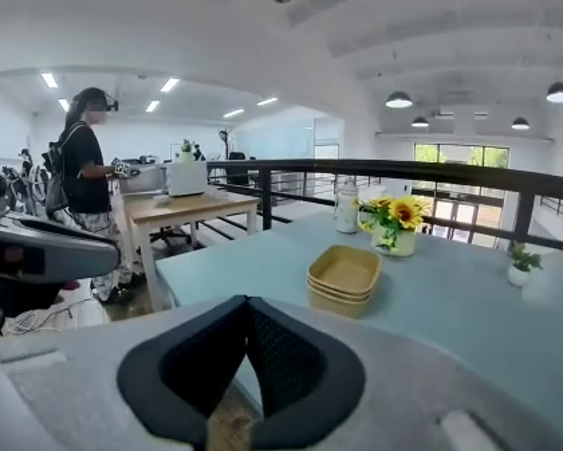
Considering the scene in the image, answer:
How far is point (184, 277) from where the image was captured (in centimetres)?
43.3

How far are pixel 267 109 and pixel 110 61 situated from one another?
4.473 meters

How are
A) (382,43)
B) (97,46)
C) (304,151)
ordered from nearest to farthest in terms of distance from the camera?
1. (97,46)
2. (382,43)
3. (304,151)

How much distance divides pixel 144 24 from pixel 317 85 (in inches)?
136.18

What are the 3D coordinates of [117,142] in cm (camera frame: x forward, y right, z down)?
(397.3, -430.7, -209.0)

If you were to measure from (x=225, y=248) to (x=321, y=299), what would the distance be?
13.50 inches

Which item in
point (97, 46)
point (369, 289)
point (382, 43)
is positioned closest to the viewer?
point (369, 289)

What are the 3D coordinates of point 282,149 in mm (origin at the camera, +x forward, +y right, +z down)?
(5441, 51, -2128)

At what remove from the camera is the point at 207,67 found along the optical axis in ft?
7.233

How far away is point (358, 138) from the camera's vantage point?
18.013 ft

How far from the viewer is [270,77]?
9.755ft

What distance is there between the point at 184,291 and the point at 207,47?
3.235 m

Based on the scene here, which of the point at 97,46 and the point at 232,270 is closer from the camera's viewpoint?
the point at 232,270

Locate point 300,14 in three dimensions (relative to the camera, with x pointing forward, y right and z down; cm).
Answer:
(240.3, 48.9, -359.3)

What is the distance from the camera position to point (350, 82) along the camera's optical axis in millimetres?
4369

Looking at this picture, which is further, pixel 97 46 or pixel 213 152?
pixel 213 152

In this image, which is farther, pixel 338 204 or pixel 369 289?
pixel 338 204

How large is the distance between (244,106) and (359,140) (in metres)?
3.541

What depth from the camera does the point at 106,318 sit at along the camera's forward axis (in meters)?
1.090

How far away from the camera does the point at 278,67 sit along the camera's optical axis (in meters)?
2.989

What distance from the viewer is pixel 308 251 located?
1.957 feet

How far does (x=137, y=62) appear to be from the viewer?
1559 mm

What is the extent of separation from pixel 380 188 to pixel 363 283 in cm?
685.0
